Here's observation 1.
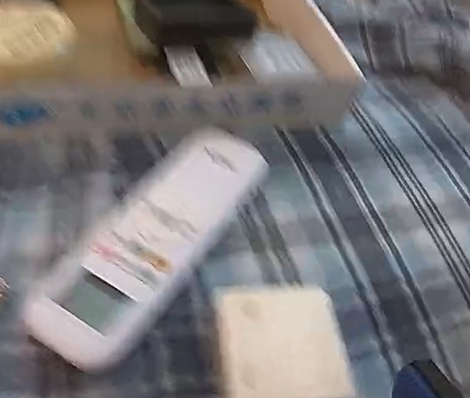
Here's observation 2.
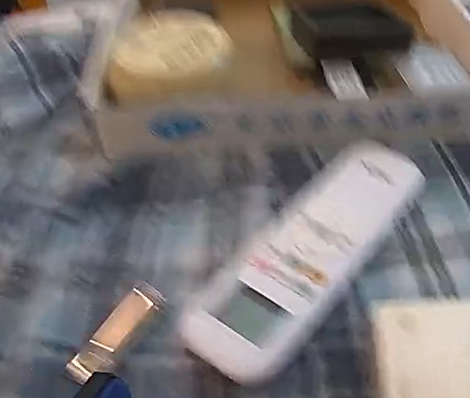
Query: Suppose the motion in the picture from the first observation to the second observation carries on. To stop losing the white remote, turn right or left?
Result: right
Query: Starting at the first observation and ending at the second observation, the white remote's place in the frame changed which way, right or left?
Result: right
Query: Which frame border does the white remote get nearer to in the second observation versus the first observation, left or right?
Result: right
